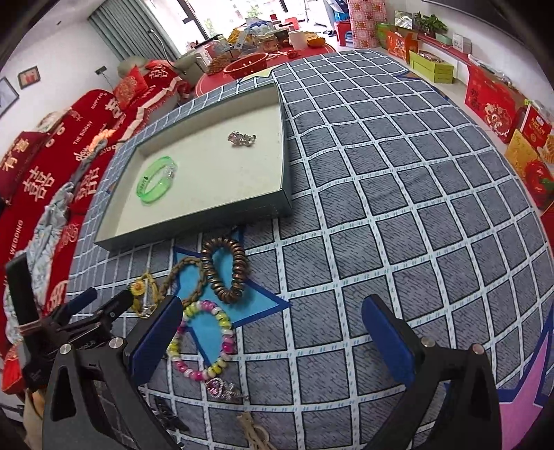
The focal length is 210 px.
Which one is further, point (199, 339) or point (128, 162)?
point (128, 162)

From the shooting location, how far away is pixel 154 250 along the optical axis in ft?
0.730

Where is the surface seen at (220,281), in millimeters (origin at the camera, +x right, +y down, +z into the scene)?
(-42, 36, 167)

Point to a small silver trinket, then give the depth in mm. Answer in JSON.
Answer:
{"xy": [241, 138], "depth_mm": 238}

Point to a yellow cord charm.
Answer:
[139, 289]

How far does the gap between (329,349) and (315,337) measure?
13mm

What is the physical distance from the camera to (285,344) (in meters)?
0.136

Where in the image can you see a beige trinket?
[253, 429]

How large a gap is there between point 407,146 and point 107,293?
0.411m

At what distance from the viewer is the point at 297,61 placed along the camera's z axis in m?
0.340

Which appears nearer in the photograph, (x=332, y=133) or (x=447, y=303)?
(x=447, y=303)

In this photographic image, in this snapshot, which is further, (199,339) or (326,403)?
(199,339)

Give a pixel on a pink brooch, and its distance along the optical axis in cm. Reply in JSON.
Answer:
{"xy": [222, 388], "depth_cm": 12.7}

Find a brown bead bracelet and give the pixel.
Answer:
(225, 270)

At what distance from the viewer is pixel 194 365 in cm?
14.9

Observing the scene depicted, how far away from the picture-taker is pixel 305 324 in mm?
138

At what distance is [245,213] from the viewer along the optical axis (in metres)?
0.174

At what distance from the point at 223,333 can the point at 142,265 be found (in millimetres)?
143

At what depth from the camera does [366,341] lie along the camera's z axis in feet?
0.390

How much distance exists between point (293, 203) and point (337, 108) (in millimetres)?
155

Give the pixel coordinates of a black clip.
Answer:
(170, 415)

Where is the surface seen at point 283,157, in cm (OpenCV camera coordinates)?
(1.0, -6.5, 16.8)

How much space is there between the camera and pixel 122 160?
1.377 feet
